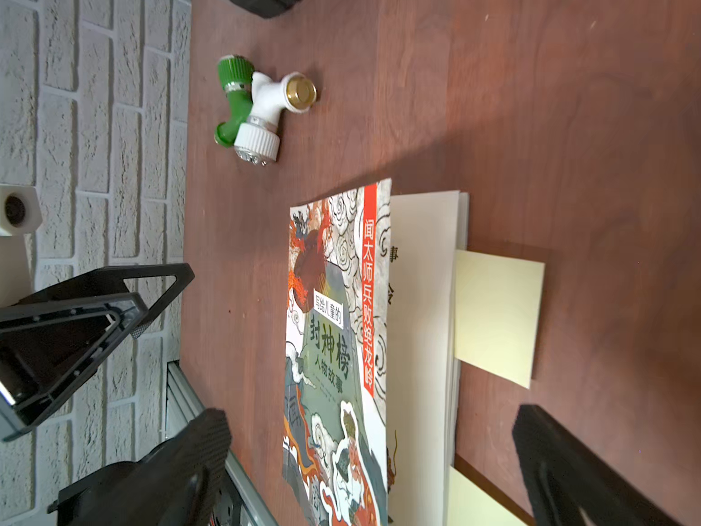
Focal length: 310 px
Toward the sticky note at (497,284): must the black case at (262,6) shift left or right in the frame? right
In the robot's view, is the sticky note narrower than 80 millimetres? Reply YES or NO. YES
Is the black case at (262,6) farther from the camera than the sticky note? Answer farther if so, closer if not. farther
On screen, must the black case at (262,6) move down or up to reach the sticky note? down
